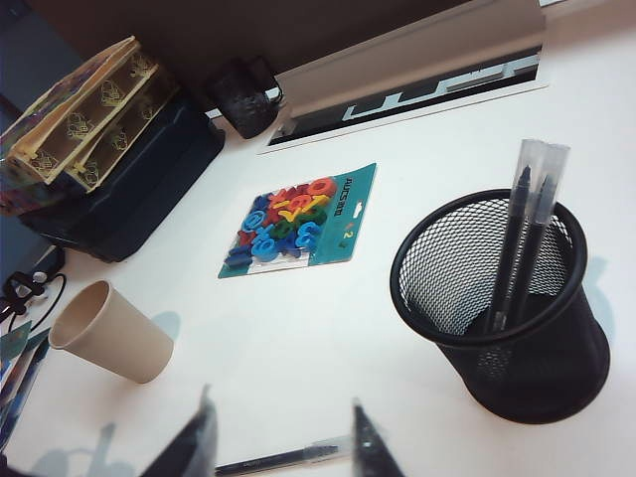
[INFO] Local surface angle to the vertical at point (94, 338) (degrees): 8
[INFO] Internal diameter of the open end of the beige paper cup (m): 0.070
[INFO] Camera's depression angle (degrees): 36
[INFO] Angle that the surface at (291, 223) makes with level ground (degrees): 1
